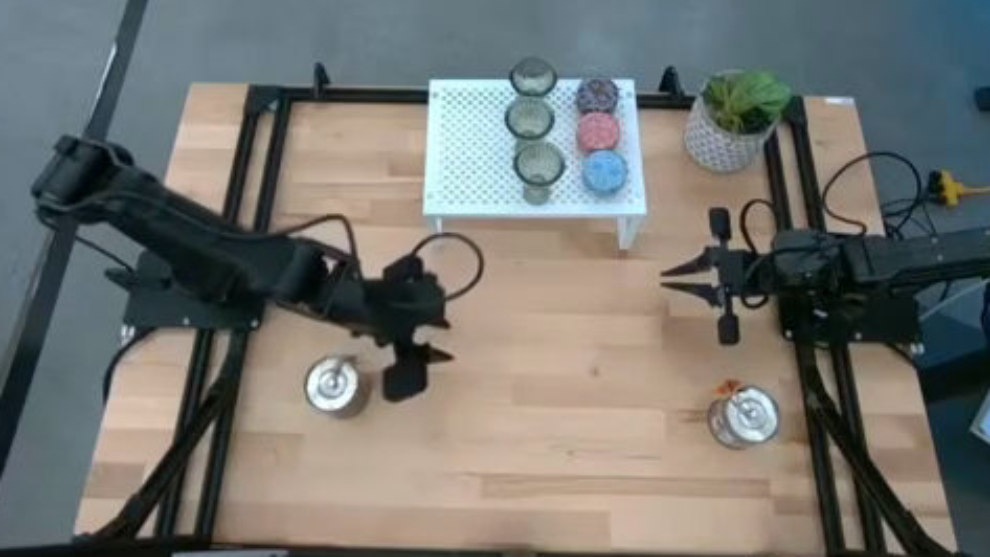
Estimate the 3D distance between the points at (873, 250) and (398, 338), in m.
0.615
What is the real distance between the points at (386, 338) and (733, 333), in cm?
45.4
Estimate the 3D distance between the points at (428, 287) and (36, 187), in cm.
42.1
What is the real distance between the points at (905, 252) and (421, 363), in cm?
62.6
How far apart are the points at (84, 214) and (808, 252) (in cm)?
81.0
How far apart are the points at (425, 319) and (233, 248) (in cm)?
23.0
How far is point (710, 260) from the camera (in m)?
0.925
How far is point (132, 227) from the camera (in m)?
0.777
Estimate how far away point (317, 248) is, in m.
0.745
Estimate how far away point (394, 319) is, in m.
0.720
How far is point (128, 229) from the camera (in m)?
0.773
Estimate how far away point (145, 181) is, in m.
0.677
